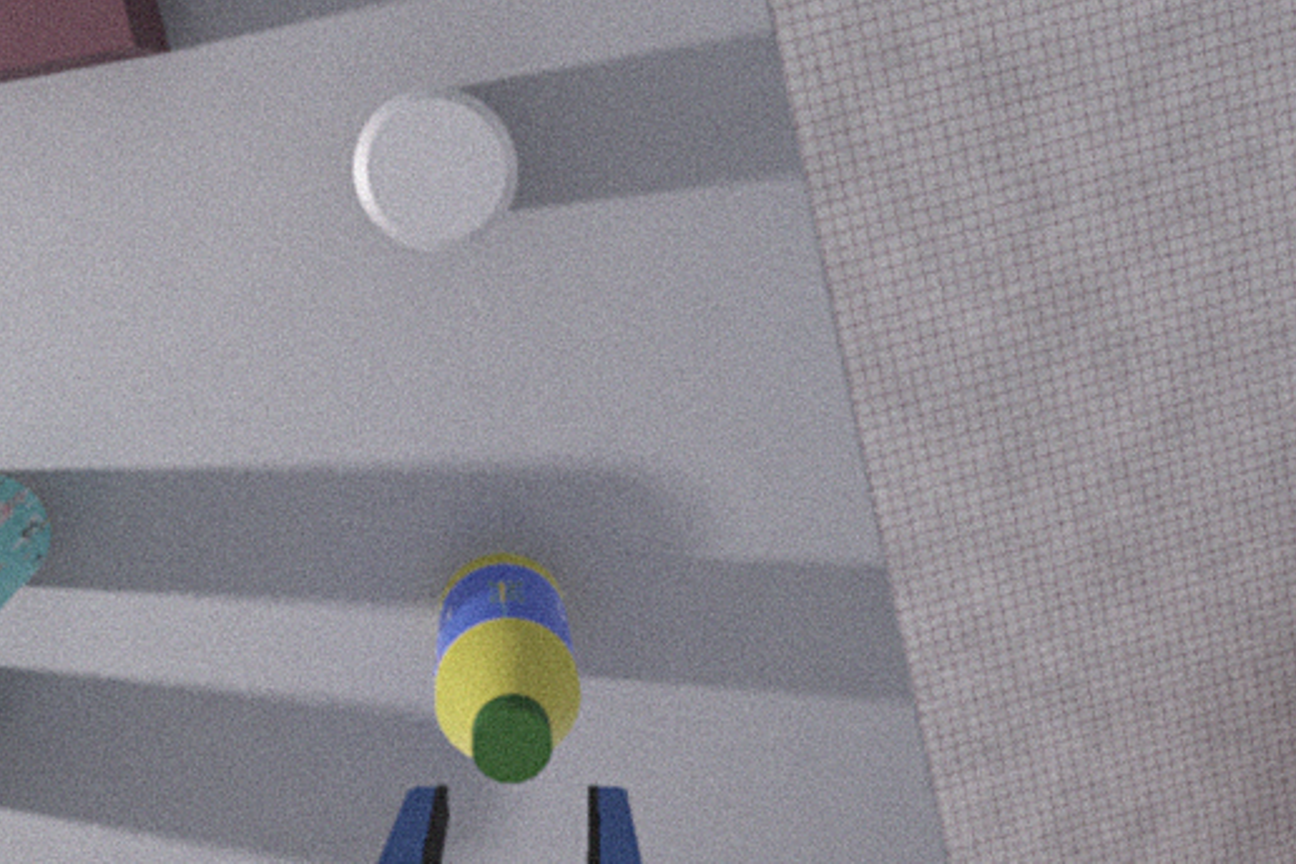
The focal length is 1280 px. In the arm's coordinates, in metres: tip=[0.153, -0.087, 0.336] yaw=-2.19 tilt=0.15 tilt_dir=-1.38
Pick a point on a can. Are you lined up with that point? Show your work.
Can: at (435, 169)
Where the gripper would land: (477, 298)
Gap right in the image ~ -0.013 m
Gap up in the image ~ 0.062 m
Image right, in the arm's axes = (cos(yaw), sin(yaw)) = (cos(-2.19), sin(-2.19)) = (-0.580, -0.814)
Image up, in the arm's axes = (-sin(yaw), cos(yaw)) = (0.814, -0.580)
Move = gap right * image right + gap up * image up = -0.013 * (-0.580, -0.814) + 0.062 * (0.814, -0.580) = (0.058, -0.025) m
Target = tip + move = (0.153, -0.087) + (0.058, -0.025) = (0.211, -0.112) m
Distance to move = sqrt(0.058**2 + (-0.025)**2) = 0.063 m
Lined up (within 0.02 m)? 0.063 >= 0.02, so no
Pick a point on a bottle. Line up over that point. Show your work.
Bottle: at (506, 666)
Where the gripper would land: (477, 298)
Gap right in the image ~ 0.006 m
Gap up in the image ~ -0.126 m
Image right, in the arm's axes = (cos(yaw), sin(yaw)) = (cos(-2.19), sin(-2.19)) = (-0.580, -0.814)
Image up, in the arm's axes = (-sin(yaw), cos(yaw)) = (0.814, -0.580)
Move = gap right * image right + gap up * image up = 0.006 * (-0.580, -0.814) + (-0.126) * (0.814, -0.580) = (-0.106, 0.068) m
Target = tip + move = (0.153, -0.087) + (-0.106, 0.068) = (0.047, -0.019) m
Distance to move = sqrt((-0.106)**2 + 0.068**2) = 0.126 m
Lined up before moving (within 0.02 m)? 0.126 >= 0.02, so no
